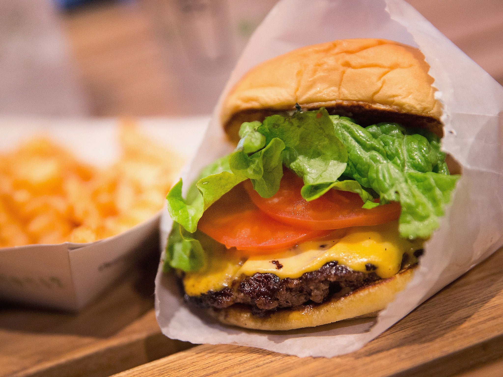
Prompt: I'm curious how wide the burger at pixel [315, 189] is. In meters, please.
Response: 0.094 m

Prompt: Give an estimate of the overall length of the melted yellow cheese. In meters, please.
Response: 0.090 m

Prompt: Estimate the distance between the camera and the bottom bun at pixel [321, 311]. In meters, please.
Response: 0.219 m

